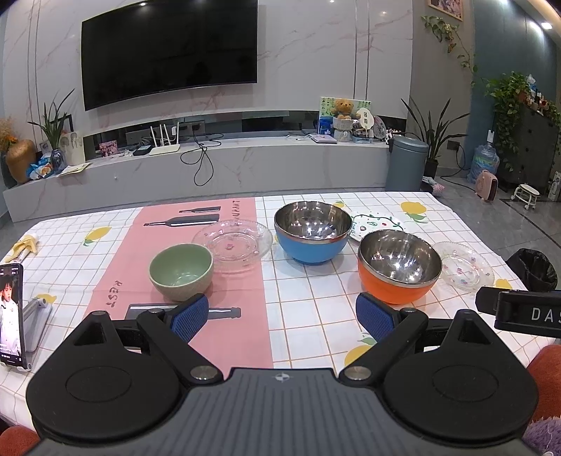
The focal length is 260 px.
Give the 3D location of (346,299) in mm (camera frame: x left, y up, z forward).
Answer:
(-94, -93, 360)

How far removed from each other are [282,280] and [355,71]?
172.9 centimetres

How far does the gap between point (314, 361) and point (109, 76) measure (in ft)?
6.04

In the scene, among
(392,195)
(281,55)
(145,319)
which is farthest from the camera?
(281,55)

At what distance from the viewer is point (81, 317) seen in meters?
0.30

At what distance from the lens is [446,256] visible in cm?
43.2

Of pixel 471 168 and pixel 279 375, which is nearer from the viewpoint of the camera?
pixel 279 375

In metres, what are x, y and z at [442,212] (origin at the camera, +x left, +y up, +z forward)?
(-0.426, 0.059, 0.596)

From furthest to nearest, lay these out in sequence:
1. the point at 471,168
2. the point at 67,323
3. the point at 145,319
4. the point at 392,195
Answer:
1. the point at 471,168
2. the point at 392,195
3. the point at 67,323
4. the point at 145,319

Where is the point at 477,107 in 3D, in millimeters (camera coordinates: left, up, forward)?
(-1830, 1185, 1704)

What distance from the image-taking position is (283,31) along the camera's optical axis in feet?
4.30

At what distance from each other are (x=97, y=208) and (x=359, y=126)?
189.5 cm

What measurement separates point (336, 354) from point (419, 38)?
7.315 ft

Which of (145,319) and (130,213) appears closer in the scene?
(145,319)

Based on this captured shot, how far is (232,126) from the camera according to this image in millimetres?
1655

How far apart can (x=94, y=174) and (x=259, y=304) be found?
1.62 m

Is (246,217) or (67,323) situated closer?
(67,323)

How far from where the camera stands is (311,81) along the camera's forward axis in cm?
152.9

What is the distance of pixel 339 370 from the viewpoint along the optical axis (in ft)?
0.86

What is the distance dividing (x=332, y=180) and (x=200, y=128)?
0.95 m

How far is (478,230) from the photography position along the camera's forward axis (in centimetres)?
128.7

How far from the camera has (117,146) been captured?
1.54m

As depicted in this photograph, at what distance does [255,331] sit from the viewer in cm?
31.3
